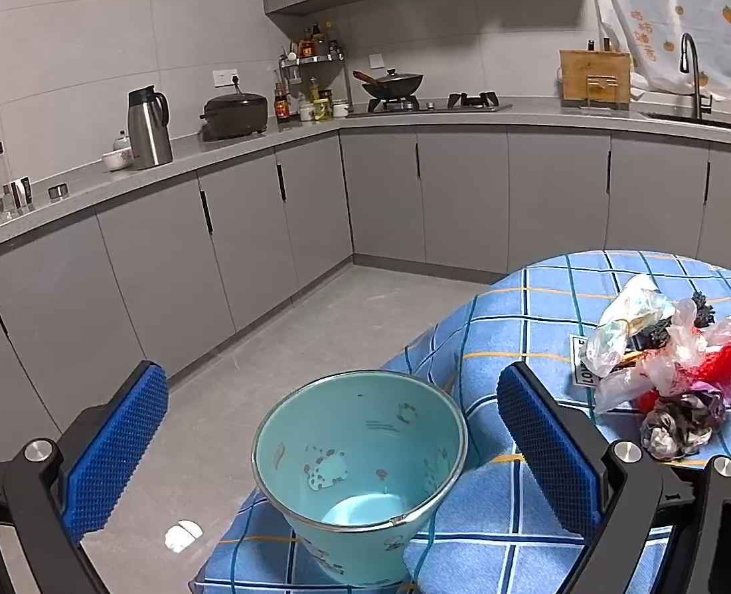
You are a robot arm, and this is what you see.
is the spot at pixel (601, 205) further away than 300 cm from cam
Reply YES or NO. NO
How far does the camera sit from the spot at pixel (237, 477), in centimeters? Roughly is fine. Approximately 104 cm.
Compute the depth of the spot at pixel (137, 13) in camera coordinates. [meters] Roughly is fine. Looks like 1.31 m.
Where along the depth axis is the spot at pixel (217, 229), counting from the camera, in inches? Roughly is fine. 54 in, roughly.
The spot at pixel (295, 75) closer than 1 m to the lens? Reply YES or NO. NO
